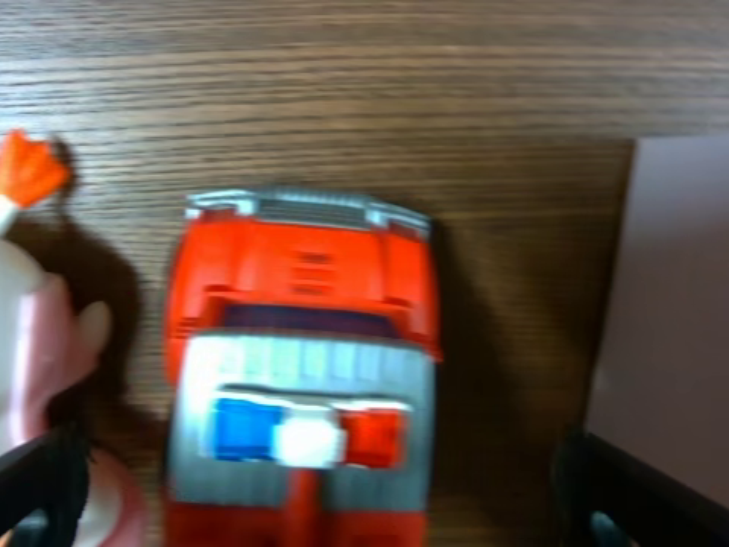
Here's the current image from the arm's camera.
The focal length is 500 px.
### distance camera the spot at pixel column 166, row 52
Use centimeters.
12.4 centimeters

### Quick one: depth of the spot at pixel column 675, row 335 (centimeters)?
12.6 centimeters

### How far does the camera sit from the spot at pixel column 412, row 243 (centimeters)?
10.4 centimeters

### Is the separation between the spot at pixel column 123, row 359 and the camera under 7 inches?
yes

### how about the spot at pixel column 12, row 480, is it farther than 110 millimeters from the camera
no

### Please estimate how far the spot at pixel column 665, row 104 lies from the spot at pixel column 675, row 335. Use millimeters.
66 millimeters

